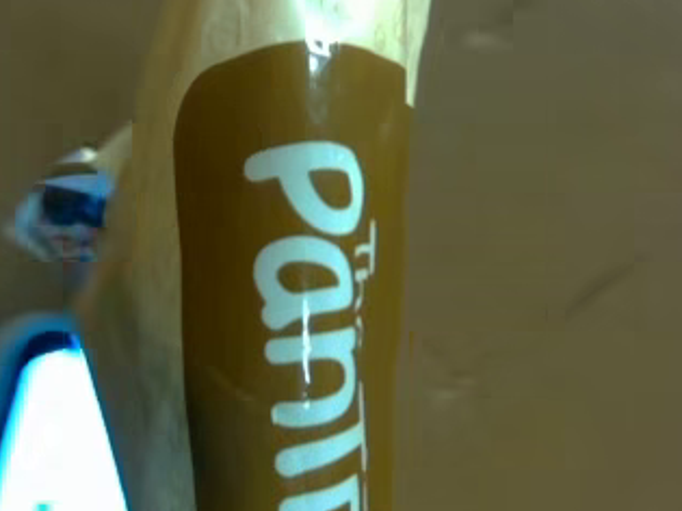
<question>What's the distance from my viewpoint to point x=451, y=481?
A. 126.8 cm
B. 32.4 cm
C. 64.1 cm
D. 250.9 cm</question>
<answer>B.</answer>
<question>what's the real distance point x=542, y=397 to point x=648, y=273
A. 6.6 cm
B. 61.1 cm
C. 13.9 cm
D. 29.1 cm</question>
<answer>A.</answer>
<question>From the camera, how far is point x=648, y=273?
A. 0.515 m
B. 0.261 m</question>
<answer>B.</answer>
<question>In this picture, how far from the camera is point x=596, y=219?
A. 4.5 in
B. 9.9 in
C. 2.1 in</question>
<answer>B.</answer>
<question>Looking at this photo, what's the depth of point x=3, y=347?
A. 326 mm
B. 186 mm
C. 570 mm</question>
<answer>B.</answer>
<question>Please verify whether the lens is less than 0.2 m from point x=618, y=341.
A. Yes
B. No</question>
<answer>B.</answer>
